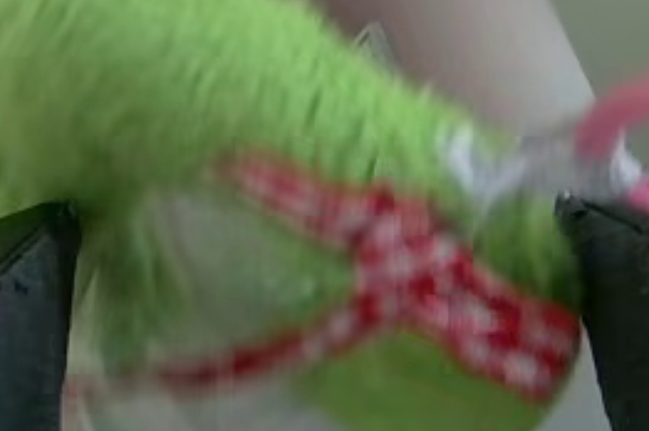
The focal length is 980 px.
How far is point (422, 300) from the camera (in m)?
0.089
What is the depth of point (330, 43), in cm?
9.5
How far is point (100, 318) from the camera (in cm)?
10.5
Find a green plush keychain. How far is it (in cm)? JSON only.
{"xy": [122, 82], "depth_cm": 9.0}
